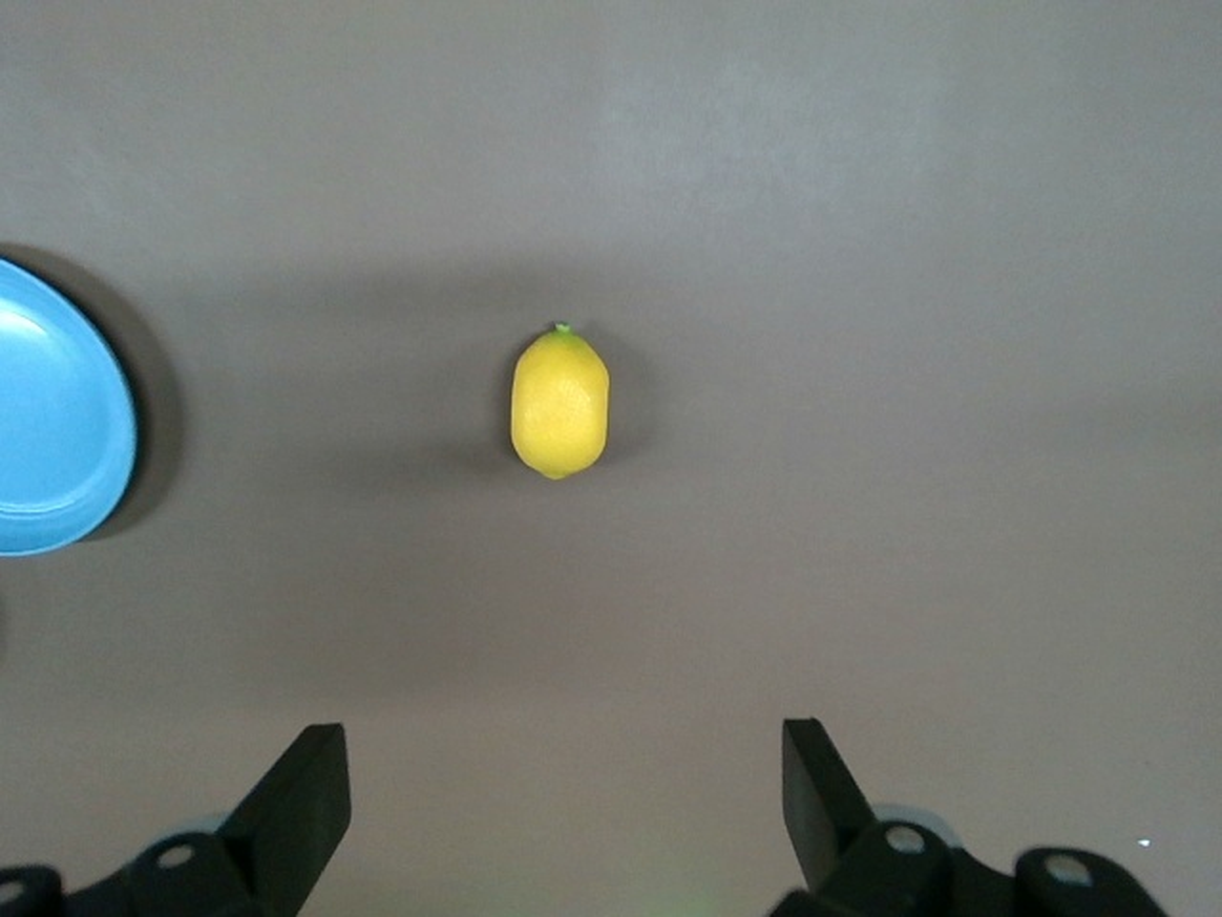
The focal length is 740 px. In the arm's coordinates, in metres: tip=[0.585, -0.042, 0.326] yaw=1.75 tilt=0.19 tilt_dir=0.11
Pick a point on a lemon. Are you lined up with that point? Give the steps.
Lemon: pixel (562, 381)
Spot straight below the gripper: (597, 419)
Gap right in the image ≈ -0.018 m
Gap up in the image ≈ 0.023 m
Image right, in the arm's axes = (cos(yaw), sin(yaw)) = (cos(1.75), sin(1.75)) = (-0.178, 0.984)
Image up, in the arm's axes = (-sin(yaw), cos(yaw)) = (-0.984, -0.178)
Move = gap right × image right + gap up × image up = -0.018 × (-0.178, 0.984) + 0.023 × (-0.984, -0.178) = (-0.019, -0.022) m
Goal = tip + move = (0.585, -0.042) + (-0.019, -0.022) = (0.566, -0.064) m
Distance to move = √((-0.019)² + (-0.022)²) = 0.029 m
Lined up (within 0.02 m)? 0.029 ≥ 0.02, so no
